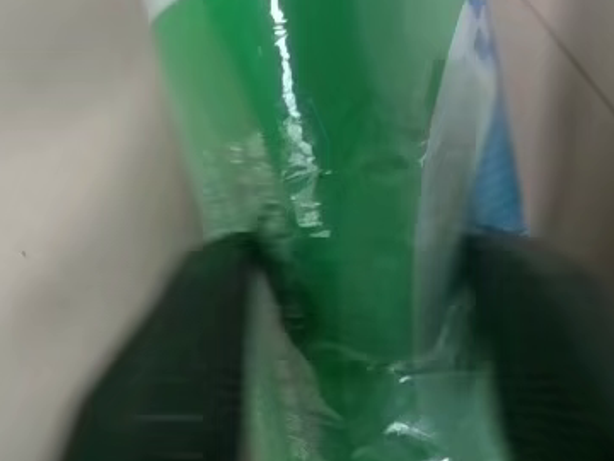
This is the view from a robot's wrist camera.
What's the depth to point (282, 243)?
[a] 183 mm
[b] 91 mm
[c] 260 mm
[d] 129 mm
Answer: b
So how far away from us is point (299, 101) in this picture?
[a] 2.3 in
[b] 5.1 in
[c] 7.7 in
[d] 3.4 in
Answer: d
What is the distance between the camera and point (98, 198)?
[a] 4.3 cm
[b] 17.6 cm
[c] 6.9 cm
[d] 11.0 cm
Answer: d
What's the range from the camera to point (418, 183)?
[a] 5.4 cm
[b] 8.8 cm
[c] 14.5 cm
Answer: b
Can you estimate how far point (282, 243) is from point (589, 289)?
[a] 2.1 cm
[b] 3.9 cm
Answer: b
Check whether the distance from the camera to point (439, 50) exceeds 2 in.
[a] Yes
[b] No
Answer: a
